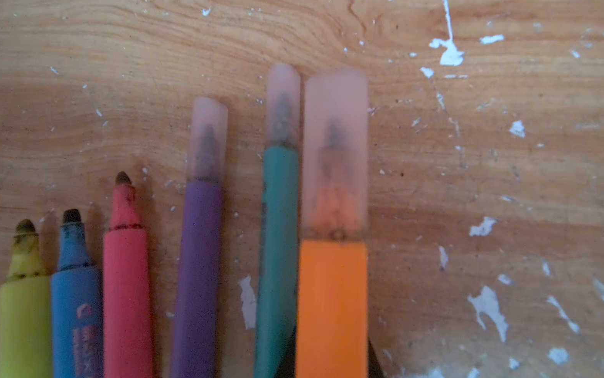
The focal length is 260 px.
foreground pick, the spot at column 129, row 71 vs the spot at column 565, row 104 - The spot at column 565, row 104
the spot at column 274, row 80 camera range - 11.7 centimetres
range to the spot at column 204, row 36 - 14.3 centimetres
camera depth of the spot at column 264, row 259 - 10.3 centimetres
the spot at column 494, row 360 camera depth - 9.3 centimetres
